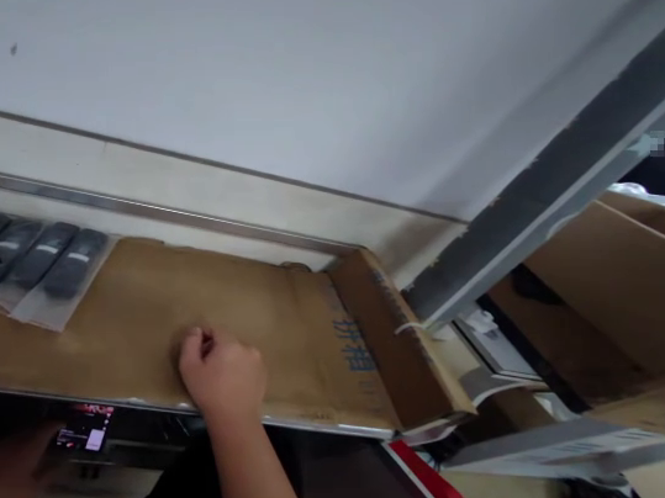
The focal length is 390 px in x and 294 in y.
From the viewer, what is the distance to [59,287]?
0.39 m

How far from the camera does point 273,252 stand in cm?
69.1

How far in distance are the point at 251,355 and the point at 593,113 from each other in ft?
1.58

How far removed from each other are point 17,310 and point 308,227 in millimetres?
446

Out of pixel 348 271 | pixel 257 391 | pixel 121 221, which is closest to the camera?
pixel 257 391

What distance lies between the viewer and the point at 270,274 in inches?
25.74

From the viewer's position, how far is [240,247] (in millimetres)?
665

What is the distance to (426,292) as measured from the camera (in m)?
0.62

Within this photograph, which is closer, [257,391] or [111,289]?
[257,391]

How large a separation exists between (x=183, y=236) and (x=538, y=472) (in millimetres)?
1516

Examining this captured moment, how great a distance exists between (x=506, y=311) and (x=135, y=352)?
60.9cm

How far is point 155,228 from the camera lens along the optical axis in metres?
0.59

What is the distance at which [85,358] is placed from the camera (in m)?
0.36

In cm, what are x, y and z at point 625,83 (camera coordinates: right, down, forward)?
(26.2, -21.4, 50.5)

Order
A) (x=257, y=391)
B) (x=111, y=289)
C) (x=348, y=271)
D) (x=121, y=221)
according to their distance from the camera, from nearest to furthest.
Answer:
1. (x=257, y=391)
2. (x=111, y=289)
3. (x=121, y=221)
4. (x=348, y=271)

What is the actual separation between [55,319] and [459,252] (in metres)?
0.52

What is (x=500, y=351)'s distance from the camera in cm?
70.5

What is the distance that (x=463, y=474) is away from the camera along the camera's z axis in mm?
1372

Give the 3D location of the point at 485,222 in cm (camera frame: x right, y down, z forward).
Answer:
(17.2, -4.5, 58.1)

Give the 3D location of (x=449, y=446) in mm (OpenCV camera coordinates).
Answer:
(284, 705, 1246)

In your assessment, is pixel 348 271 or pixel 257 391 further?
pixel 348 271

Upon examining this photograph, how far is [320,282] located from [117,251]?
0.34m
